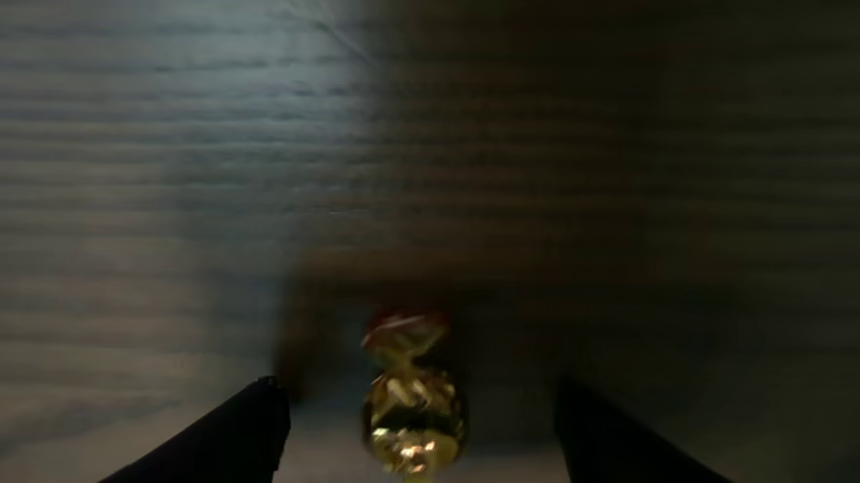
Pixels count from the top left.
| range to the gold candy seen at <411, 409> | 0.09 metres |
